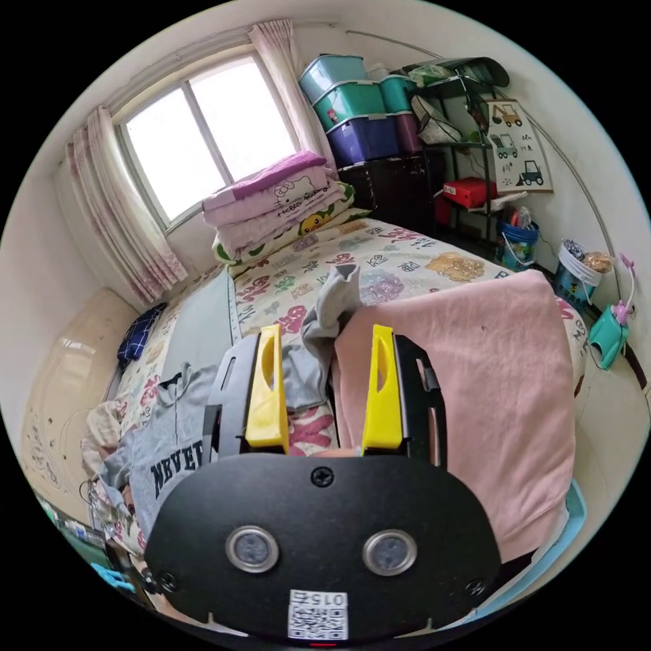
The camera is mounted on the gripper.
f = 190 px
The camera sees the surface at (285, 243) at a depth of 127.6 centimetres.
The camera sees the surface at (208, 241) at a depth of 170.4 centimetres.
The camera sees the surface at (218, 304) at a depth of 111.8 centimetres.
The camera sees the surface at (236, 321) at a depth of 90.1 centimetres.
The camera sees the surface at (289, 198) at a depth of 107.5 centimetres.
